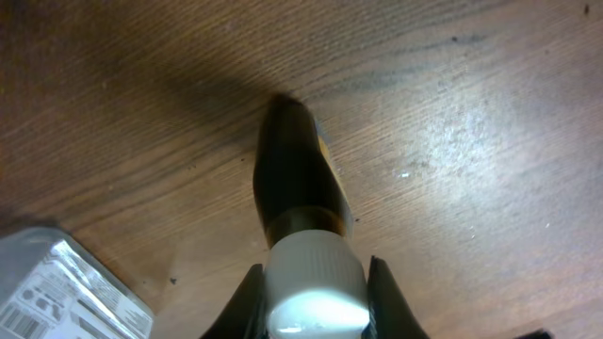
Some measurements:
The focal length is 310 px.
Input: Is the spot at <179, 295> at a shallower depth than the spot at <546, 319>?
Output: yes
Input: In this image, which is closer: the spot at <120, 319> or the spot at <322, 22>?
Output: the spot at <322, 22>
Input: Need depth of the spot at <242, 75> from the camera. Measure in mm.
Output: about 155 mm
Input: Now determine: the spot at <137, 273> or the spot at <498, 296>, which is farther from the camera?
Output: the spot at <498, 296>
